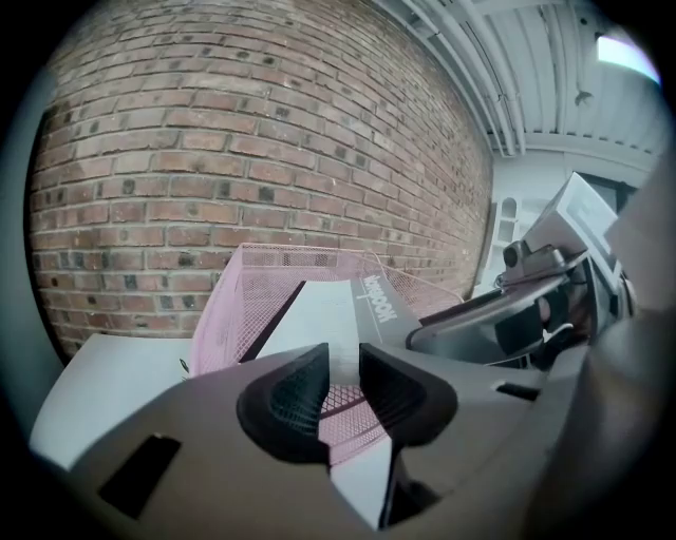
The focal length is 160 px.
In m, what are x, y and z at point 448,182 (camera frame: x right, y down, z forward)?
(0.666, -0.523, 0.798)

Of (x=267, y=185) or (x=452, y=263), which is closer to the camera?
(x=267, y=185)

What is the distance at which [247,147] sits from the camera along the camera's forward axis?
29.6cm

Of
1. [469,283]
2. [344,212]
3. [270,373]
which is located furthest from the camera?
[469,283]

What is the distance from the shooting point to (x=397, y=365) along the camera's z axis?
7.3 cm

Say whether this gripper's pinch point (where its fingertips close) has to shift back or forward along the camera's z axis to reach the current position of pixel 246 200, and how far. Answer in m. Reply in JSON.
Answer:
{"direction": "forward", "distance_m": 0.228}

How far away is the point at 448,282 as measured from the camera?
1163mm

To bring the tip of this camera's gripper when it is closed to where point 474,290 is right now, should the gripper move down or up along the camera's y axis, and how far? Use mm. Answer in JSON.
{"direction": "down", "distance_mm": 251}

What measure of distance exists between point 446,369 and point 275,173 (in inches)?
18.23

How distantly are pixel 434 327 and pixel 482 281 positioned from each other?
2380mm

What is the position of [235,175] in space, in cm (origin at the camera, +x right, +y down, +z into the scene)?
(-24.6, -21.8, 30.4)

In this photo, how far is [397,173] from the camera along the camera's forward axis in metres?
0.561

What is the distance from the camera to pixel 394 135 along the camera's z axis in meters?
0.501

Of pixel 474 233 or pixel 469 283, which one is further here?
pixel 469 283

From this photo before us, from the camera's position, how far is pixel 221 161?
27.7 centimetres

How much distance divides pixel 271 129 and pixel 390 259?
0.620 meters

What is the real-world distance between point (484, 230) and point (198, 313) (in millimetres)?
2560

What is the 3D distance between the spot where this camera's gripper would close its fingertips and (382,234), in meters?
0.554

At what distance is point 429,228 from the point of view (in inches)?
30.90

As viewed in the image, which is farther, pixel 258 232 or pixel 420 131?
pixel 420 131

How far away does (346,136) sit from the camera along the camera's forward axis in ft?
1.358

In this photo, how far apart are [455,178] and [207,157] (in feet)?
4.163

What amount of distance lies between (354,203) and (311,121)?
278mm

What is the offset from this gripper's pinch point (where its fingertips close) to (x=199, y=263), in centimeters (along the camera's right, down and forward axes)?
(-35.0, -6.5, 20.4)

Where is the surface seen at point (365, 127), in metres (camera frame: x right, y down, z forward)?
(0.089, -0.481, 0.434)

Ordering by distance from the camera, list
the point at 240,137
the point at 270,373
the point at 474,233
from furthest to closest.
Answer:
the point at 474,233 > the point at 240,137 > the point at 270,373

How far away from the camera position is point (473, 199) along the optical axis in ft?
3.674
